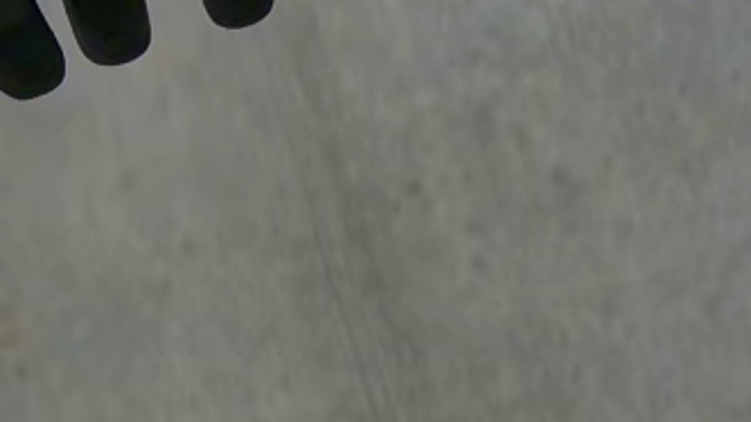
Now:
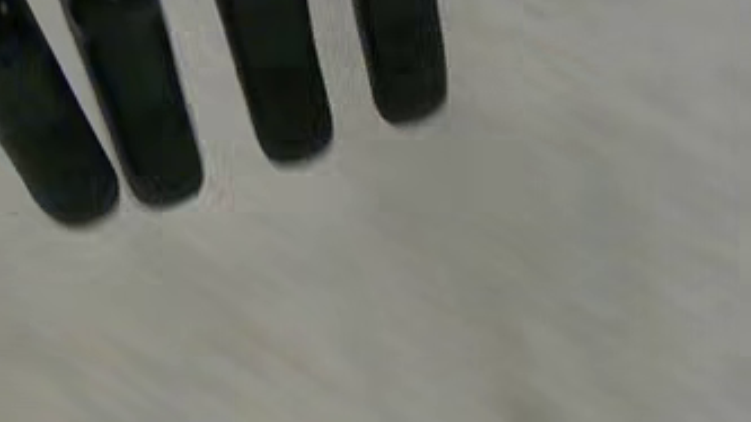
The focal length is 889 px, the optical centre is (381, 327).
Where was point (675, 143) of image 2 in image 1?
[613, 343]
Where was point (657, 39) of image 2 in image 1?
[597, 251]
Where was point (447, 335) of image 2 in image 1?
out of view
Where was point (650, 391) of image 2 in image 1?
out of view
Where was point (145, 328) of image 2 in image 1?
out of view
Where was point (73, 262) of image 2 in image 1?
out of view
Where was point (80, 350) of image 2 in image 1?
out of view
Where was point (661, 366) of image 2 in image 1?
out of view
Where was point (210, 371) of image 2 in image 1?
out of view
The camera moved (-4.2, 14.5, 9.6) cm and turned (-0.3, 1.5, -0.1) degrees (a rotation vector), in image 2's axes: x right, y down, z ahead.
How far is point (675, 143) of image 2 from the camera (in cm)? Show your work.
Same point in image 1: (613, 343)
Lens distortion: small
With the camera's turn undone = (613, 343) rotated by (0.3, -1.5, 0.1) degrees = (588, 339)
Shift in y = 339 - 143 = 196 px
Pixels from centre = 339 - 327 = 12 px
Depth = (focal length * move down - pixels from centre * move ahead) / shift = (889 * 14.5 - 12 * 9.6) / 196 = (12890.5 - 115.2) / 196 = 12775.3 / 196 = 65.2 cm
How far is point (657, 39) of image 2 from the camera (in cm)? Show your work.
Same point in image 1: (597, 251)
Lens distortion: small
With the camera's turn undone = (597, 251) rotated by (0.3, -1.5, 0.1) degrees = (573, 247)
Shift in y = 247 - 39 = 208 px
Pixels from centre = 247 - 327 = -80 px
Depth = (focal length * move down - pixels from centre * move ahead) / shift = (889 * 14.5 - (-80) * 9.6) / 208 = (12890.5 - (-768)) / 208 = 13658.5 / 208 = 65.7 cm
